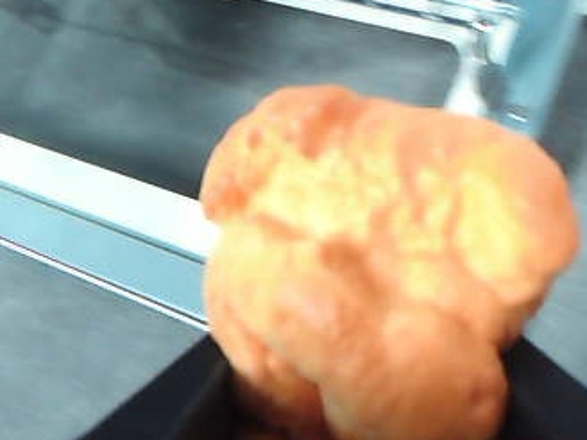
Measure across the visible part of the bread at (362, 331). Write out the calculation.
True size ≈ 4.2 cm
Endpoints: (212, 331), (521, 331)
Apparent size = 521 - 212 = 309 px
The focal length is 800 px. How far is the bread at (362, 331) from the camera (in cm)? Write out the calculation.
Distance from the camera = focal length · true size / apparent size = 800 · 4.2 / 309 = 10.9 cm
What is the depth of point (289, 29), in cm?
36.8
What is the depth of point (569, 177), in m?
0.30
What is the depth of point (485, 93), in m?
0.29
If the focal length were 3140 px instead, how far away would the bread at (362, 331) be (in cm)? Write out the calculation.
Distance from the camera = focal length · true size / apparent size = 3140 · 4.2 / 309 = 42.7 cm
